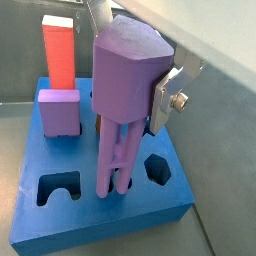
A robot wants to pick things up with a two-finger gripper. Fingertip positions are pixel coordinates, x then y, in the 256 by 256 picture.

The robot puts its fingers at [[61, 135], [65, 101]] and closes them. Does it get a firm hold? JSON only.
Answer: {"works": true}

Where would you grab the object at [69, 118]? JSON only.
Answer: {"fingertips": [[32, 125], [87, 109]]}

